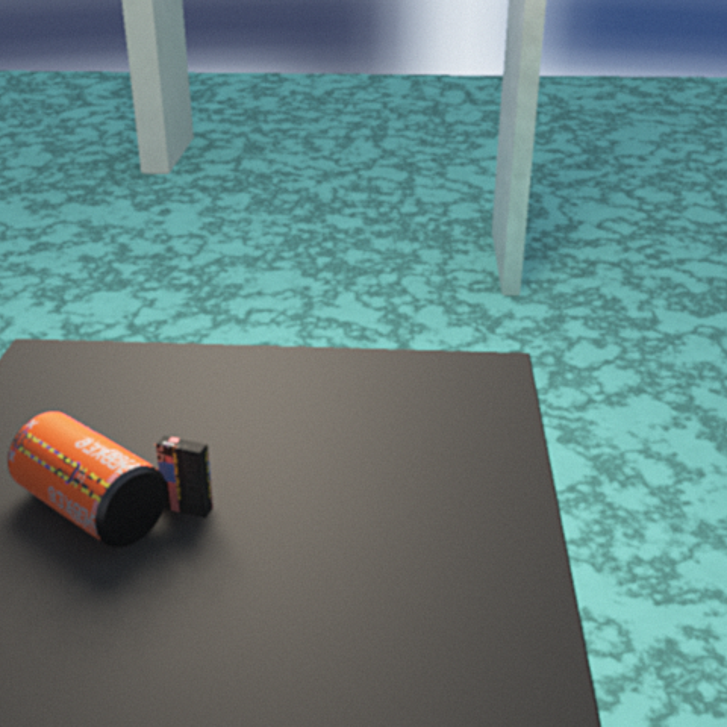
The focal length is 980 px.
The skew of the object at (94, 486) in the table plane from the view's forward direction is 50°.
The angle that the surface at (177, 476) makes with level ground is 90°.
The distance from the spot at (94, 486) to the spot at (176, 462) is 6.8 cm.
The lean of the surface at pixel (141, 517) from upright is 0°.
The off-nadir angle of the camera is 61°.
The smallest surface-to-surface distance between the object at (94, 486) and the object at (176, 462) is 0.6 cm.
